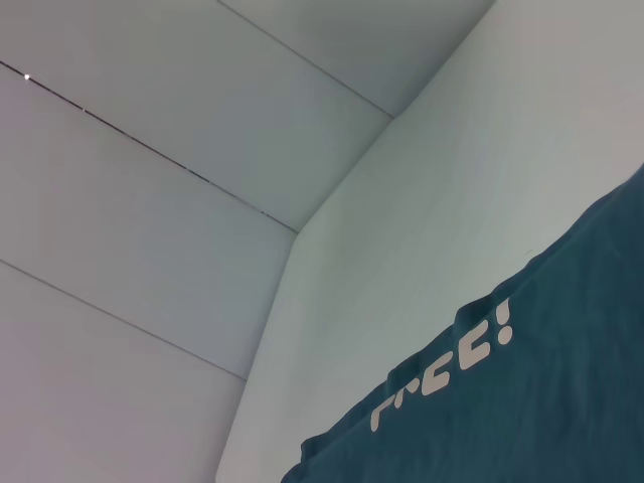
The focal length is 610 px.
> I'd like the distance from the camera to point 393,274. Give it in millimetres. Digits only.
729
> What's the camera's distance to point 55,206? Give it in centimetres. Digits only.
109.6
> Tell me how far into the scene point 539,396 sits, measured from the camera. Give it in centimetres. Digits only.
38.6
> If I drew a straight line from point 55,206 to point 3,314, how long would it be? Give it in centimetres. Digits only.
22.0
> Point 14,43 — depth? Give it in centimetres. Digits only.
110.2
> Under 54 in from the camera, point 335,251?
yes
